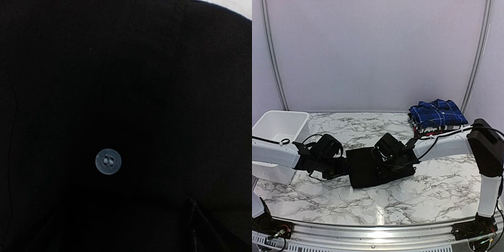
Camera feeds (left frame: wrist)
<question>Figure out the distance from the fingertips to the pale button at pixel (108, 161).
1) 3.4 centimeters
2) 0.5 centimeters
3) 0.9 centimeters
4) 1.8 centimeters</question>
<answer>1</answer>
